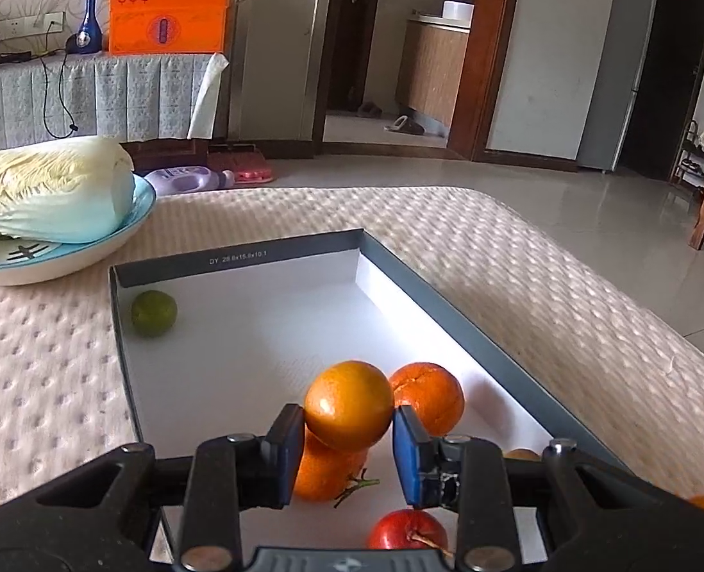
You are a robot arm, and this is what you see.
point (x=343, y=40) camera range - 311 centimetres.
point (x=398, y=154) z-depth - 257 centimetres.
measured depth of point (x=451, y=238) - 46 centimetres.
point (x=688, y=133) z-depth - 325 centimetres.
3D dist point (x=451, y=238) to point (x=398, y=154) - 223 centimetres.
